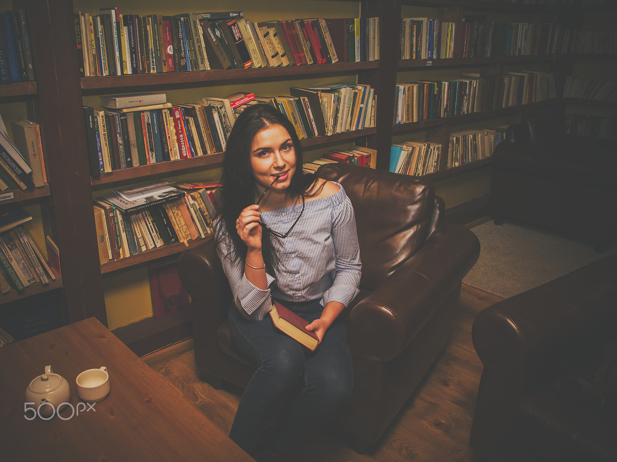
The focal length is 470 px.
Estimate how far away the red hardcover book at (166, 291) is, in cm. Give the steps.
Opposite edges: (163, 266), (172, 314)
True span ≈ 25.0 cm
Span in the image = √((172 - 163)² + (314 - 266)²) = 49 px
Depth = focal length · true span / span in the image = 470 · 25.0 / 49 = 239.8 cm
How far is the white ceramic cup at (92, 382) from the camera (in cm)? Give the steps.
Opposite edges: (92, 368), (92, 402)
True span ≈ 8.7 cm
Span in the image = 402 - 368 = 34 px
Depth = focal length · true span / span in the image = 470 · 8.7 / 34 = 120.3 cm
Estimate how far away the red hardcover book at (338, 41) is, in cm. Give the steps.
Opposite edges: (338, 18), (339, 62)
True span ≈ 24.6 cm
Span in the image = √((339 - 338)² + (62 - 18)²) = 44 px
Depth = focal length · true span / span in the image = 470 · 24.6 / 44 = 262.8 cm
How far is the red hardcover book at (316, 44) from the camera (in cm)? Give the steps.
Opposite edges: (307, 19), (322, 63)
True span ≈ 24.5 cm
Span in the image = √((322 - 307)² + (63 - 19)²) = 46 px
Depth = focal length · true span / span in the image = 470 · 24.5 / 46 = 250.3 cm
